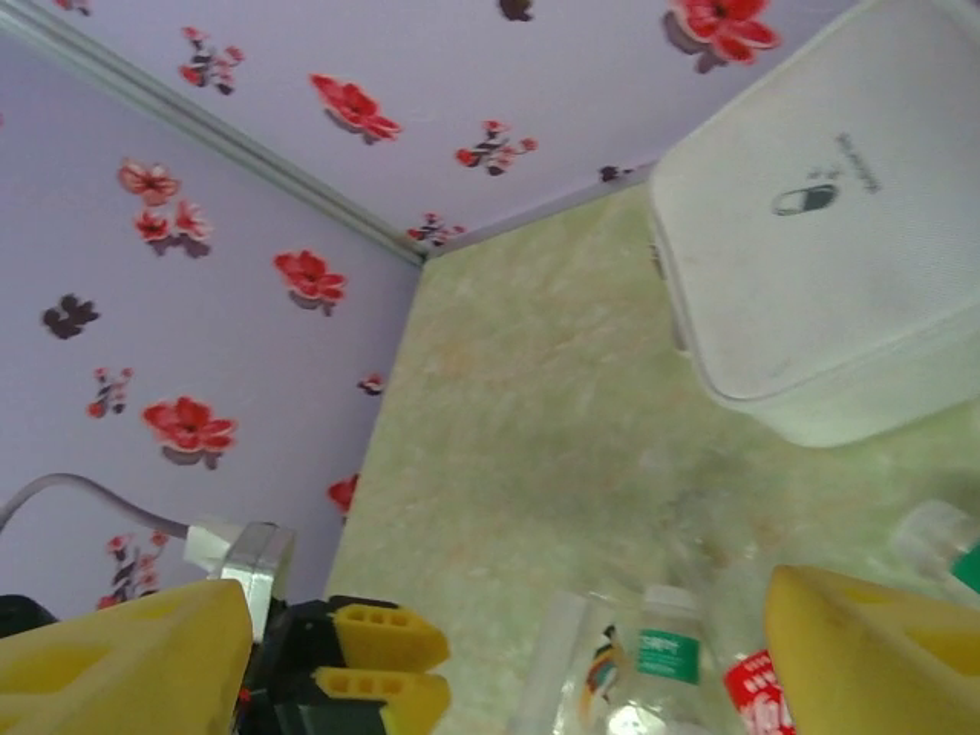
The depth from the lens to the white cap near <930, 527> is 0.306 m.
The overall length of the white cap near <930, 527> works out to 0.038 m.
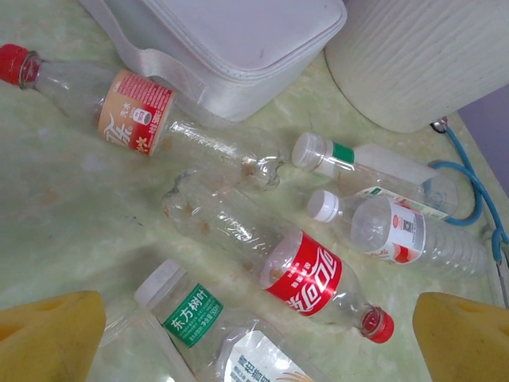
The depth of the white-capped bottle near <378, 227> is 0.314 m.
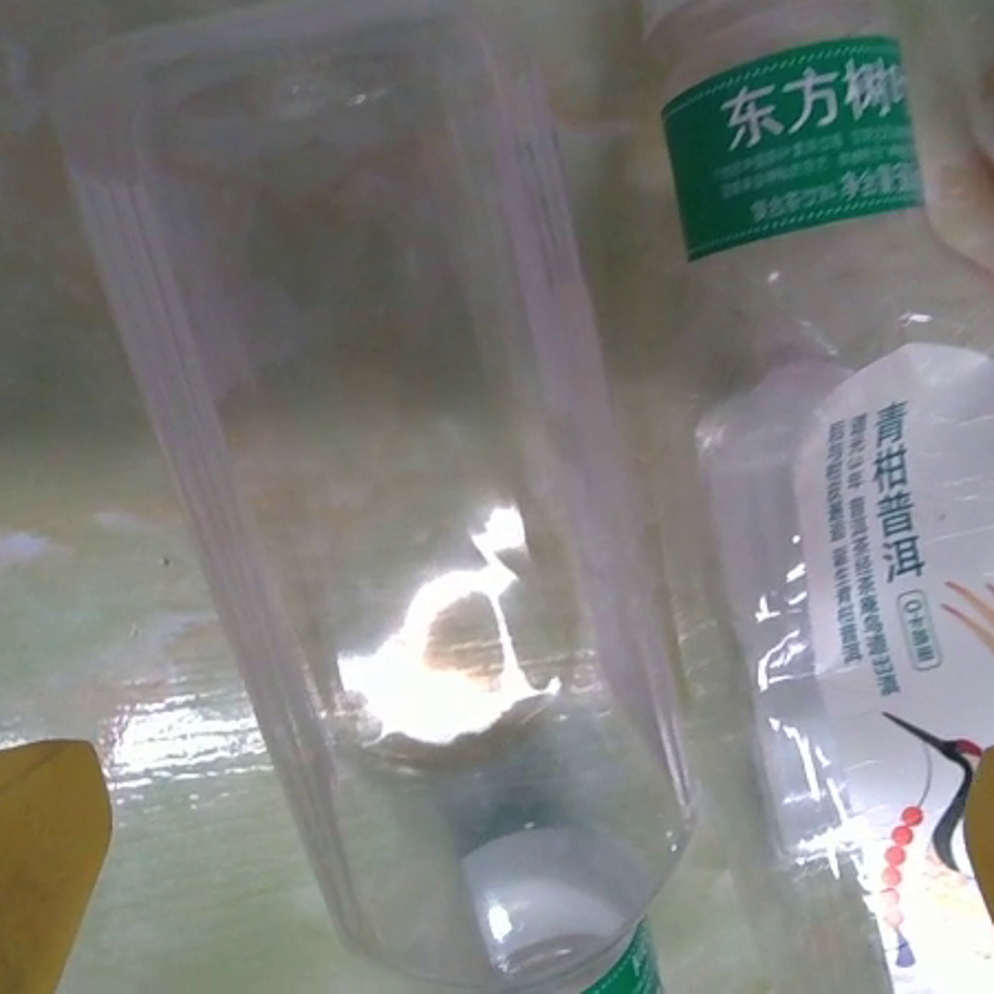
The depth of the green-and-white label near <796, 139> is 0.134 m.
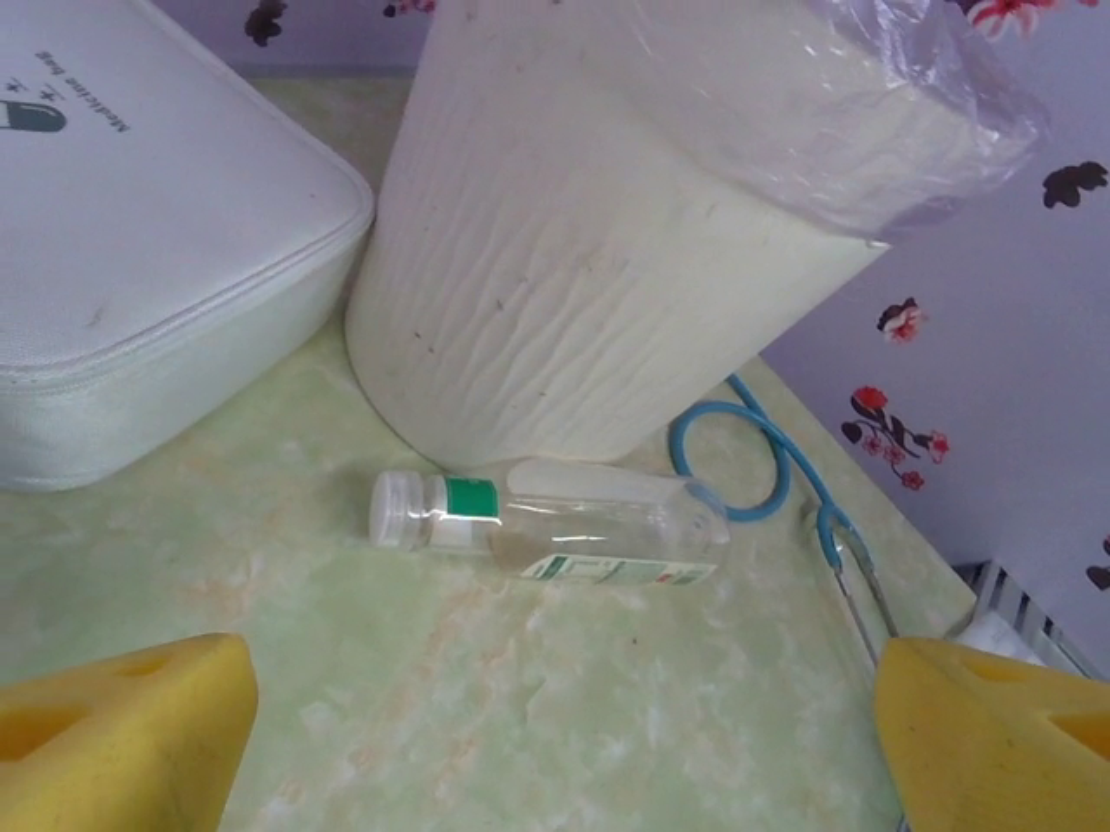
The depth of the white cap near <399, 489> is 0.339 m.
